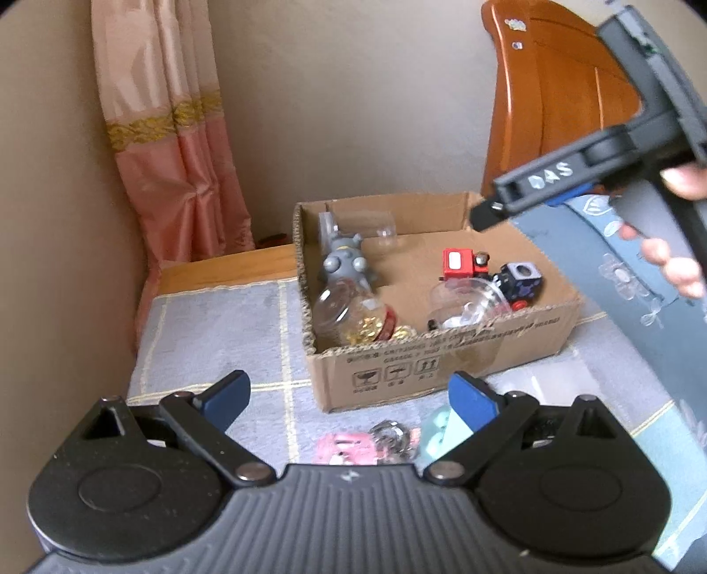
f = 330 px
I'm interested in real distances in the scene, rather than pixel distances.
Give an estimate of the distance between point [487, 496] and point [352, 442].

18 cm.

Between point [352, 436] and point [487, 496], what's closest to the camera?

Point [487, 496].

Please compare point [251, 267] and point [352, 323] and say which is nearer to the camera.

Point [352, 323].

